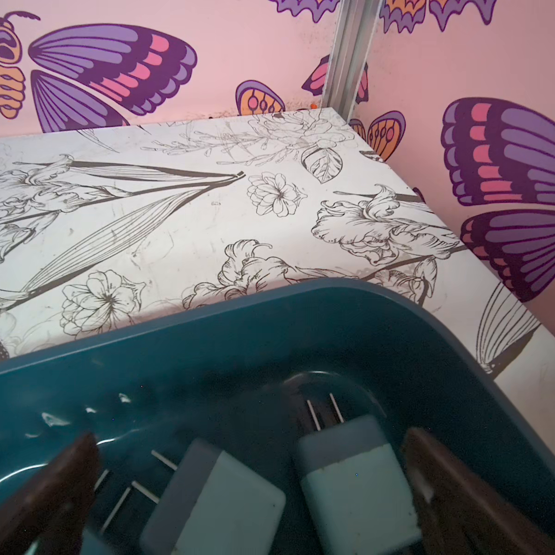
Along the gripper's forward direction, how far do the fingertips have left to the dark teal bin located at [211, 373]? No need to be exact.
Approximately 6 cm.
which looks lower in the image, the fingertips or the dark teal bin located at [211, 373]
The fingertips.
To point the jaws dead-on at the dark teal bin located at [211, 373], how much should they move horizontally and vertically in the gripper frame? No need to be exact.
Left: 2 cm; down: 3 cm.
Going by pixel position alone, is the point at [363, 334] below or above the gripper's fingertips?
Above.
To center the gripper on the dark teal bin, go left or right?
Left.
